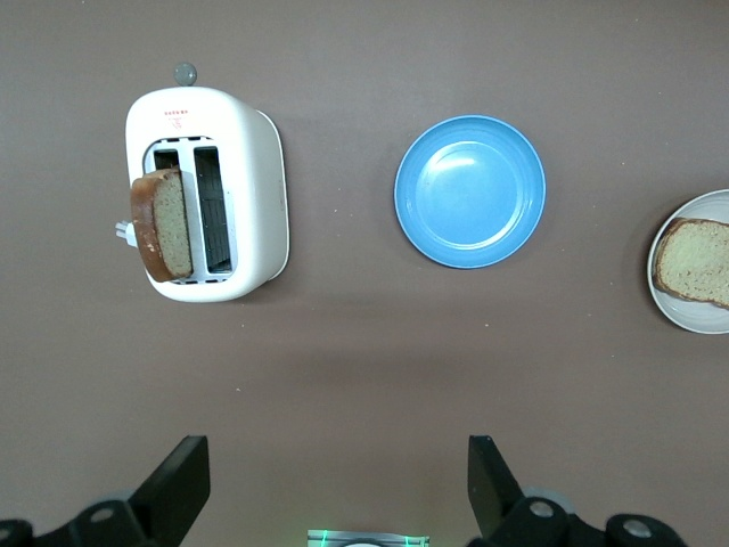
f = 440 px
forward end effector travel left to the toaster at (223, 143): 29.2 centimetres
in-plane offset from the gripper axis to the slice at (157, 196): Left 18.0 centimetres; up 11.5 centimetres
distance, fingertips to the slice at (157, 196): 32.5 centimetres
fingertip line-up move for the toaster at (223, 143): Left 13.5 centimetres; up 17.3 centimetres
